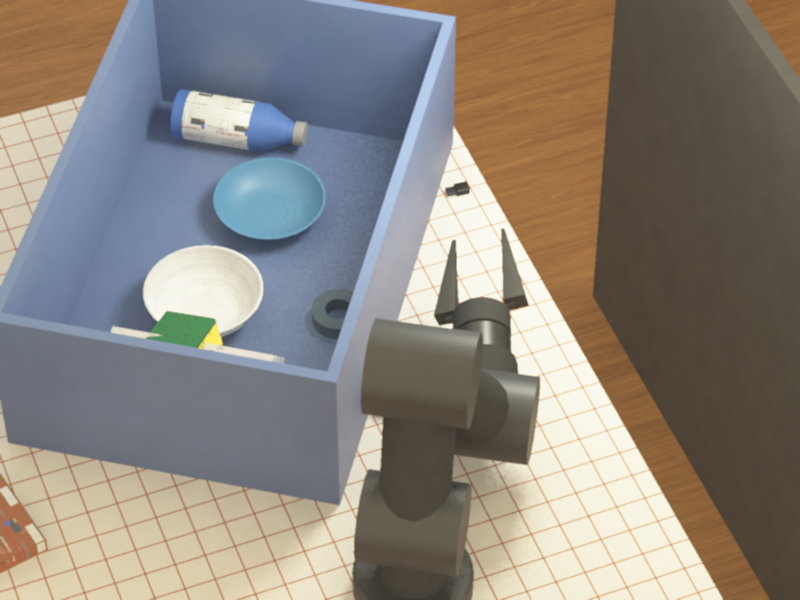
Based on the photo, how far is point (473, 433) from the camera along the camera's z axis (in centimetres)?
292.9

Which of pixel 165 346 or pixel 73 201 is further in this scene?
pixel 73 201

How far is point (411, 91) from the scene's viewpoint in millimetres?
3387

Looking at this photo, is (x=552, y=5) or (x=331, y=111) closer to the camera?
(x=331, y=111)

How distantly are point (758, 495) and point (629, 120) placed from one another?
568 mm

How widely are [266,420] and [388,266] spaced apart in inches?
10.10

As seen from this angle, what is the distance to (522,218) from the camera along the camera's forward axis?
4.362 m

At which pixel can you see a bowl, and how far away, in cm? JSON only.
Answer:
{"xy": [205, 286], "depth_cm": 328.4}

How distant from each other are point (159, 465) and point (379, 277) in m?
0.335

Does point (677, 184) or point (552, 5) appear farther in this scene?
point (552, 5)

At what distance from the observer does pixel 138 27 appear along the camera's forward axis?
333.0 centimetres

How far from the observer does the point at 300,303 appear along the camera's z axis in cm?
327.1

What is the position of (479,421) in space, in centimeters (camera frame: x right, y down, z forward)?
(8.6, 13.1, 290.0)

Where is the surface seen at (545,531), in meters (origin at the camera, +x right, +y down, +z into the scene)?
(0.165, 0.263, 3.045)

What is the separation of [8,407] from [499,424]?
22.54 inches

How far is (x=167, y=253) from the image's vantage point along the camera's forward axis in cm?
332.6

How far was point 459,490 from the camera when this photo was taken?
9.413 ft

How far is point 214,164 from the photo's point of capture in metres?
3.428
